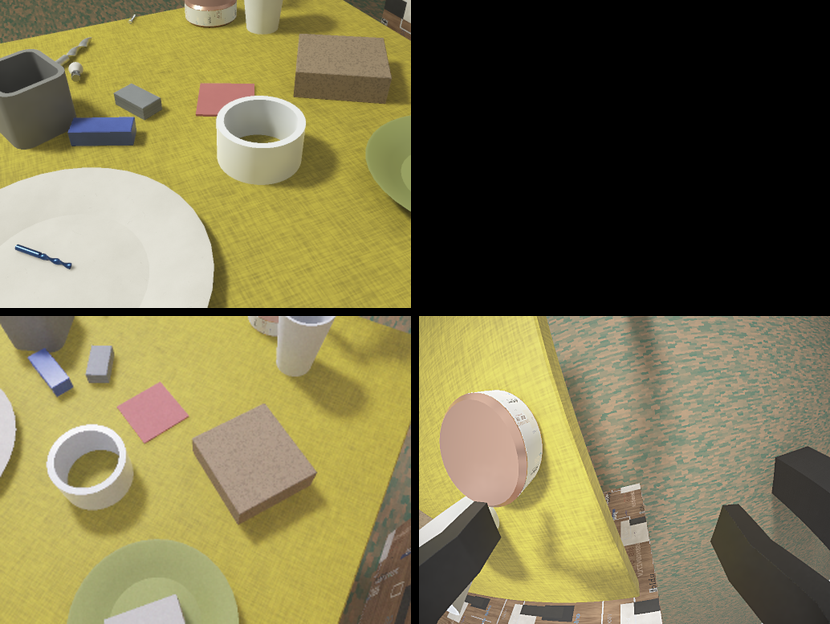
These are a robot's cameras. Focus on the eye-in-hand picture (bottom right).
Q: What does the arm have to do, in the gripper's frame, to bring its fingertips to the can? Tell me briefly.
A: Looks like 7 centimeters left, 3 centimeters up and 3 centimeters forward.
